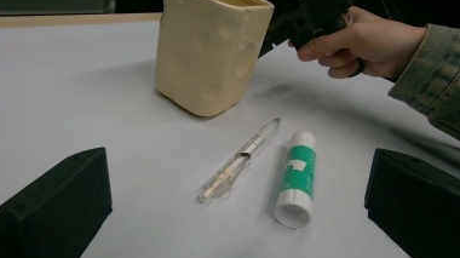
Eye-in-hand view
The green-and-white glue stick seen at (295, 176) sits 20.3 cm from the camera.
To grasp the green-and-white glue stick seen at (295, 176), the gripper must open about 2.3 cm.
